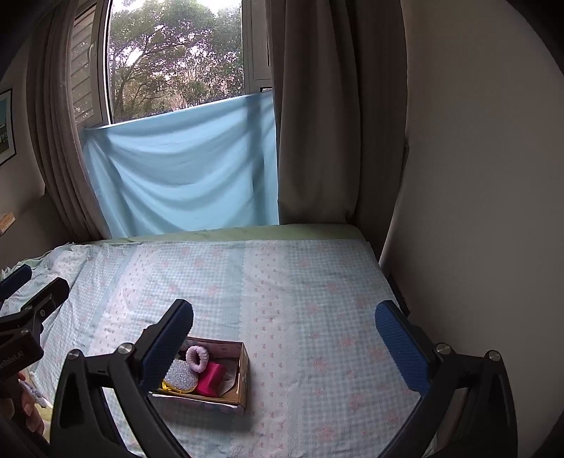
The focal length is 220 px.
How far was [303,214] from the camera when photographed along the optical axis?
103.0cm

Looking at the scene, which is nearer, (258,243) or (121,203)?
(258,243)

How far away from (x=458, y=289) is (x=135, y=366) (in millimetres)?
816

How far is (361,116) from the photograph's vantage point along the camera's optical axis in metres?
0.740

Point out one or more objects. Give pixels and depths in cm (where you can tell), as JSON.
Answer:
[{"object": "small cardboard box", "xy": [243, 370], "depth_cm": 44.4}, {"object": "lilac scrunchie", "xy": [197, 357], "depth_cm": 47.9}, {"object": "wall", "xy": [476, 211]}]

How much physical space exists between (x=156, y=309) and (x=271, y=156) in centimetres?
87.6

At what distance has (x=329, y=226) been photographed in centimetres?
101.9

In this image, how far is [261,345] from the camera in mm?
578

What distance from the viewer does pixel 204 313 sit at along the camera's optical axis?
2.179 ft

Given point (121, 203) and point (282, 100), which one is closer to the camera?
point (282, 100)

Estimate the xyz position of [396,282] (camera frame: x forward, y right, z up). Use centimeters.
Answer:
(100.9, 59.9, -22.9)

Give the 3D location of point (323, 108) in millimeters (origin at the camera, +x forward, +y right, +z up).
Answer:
(690, 154, 489)

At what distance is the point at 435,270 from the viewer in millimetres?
677

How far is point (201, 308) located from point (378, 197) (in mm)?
922

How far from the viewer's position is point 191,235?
99.1 cm

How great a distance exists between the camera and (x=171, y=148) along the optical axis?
96.5 centimetres

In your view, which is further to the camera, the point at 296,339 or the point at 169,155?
the point at 169,155

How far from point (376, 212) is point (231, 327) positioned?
865 mm
